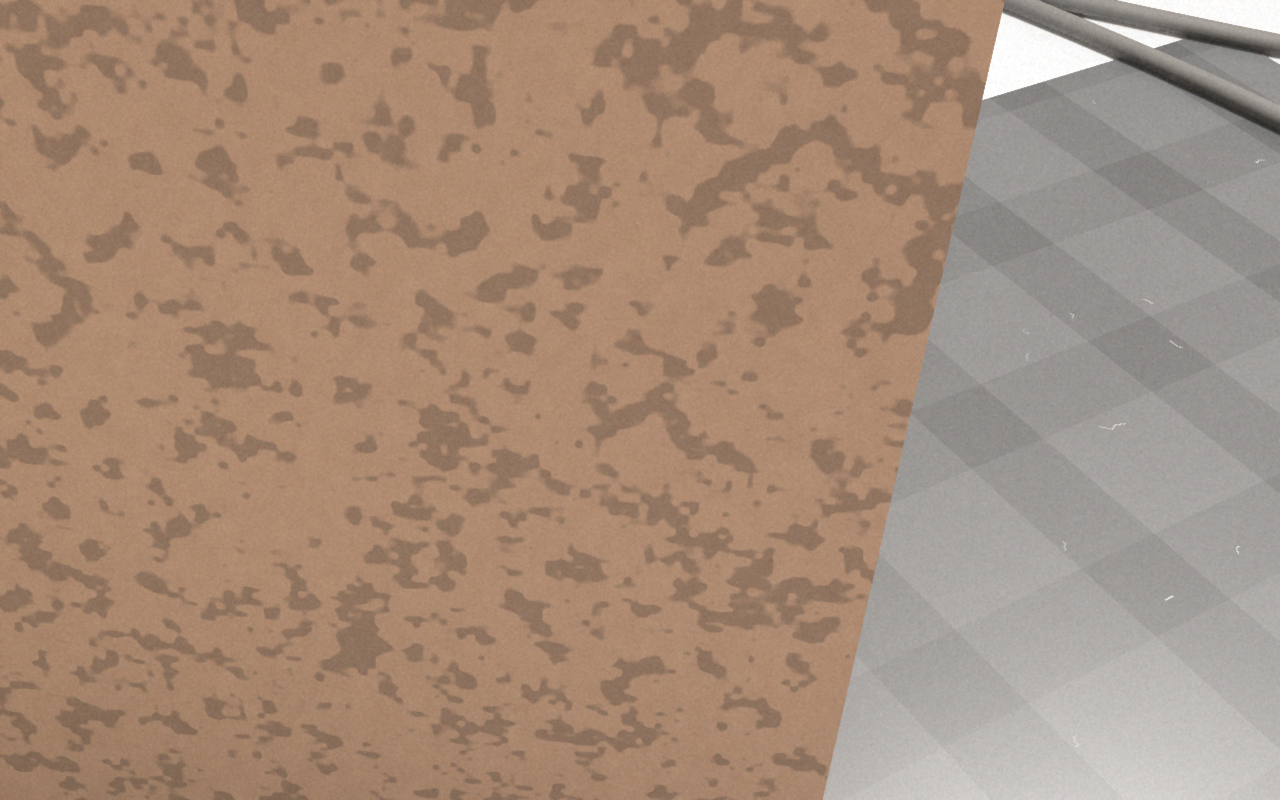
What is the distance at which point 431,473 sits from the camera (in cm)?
16.3

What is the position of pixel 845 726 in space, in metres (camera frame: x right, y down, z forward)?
(0.038, 0.061, 0.322)

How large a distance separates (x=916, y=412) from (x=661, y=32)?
0.887 feet

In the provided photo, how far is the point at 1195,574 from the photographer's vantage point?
0.360 metres

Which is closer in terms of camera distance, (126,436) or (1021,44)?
(126,436)

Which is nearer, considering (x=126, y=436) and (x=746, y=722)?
(x=126, y=436)

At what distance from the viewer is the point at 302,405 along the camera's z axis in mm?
158

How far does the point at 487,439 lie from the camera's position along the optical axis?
0.523ft

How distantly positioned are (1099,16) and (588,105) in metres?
0.447

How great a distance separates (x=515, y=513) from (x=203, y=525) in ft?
0.102

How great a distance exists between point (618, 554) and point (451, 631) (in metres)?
0.021

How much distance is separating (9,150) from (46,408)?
0.093 feet

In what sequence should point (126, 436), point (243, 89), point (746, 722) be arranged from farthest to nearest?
point (746, 722), point (126, 436), point (243, 89)

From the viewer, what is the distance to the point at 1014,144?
485 mm

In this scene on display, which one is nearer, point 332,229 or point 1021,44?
point 332,229

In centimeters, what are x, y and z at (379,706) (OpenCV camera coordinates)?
(-2.8, 3.3, 18.5)

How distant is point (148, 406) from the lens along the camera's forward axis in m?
0.160

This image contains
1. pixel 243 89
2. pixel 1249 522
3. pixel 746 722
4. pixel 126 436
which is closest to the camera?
pixel 243 89

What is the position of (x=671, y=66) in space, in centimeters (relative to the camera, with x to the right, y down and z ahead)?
(0.2, -2.6, 13.3)

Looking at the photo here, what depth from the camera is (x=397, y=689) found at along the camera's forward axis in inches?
7.21

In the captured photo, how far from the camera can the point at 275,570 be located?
17.3 centimetres

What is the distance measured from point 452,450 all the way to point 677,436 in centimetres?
2.1

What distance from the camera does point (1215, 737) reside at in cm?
32.7
